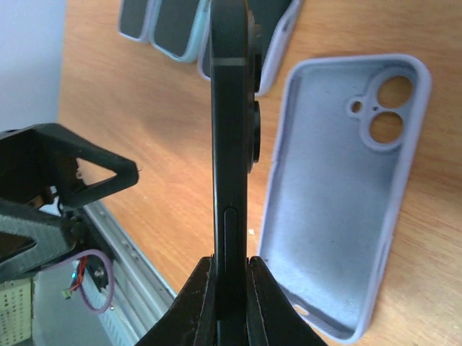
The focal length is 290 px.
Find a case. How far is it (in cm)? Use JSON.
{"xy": [339, 194], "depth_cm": 16.3}
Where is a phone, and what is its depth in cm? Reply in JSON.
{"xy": [231, 108], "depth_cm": 5.8}
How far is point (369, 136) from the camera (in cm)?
15.0
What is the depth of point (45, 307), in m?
0.68
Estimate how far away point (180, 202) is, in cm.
27.6
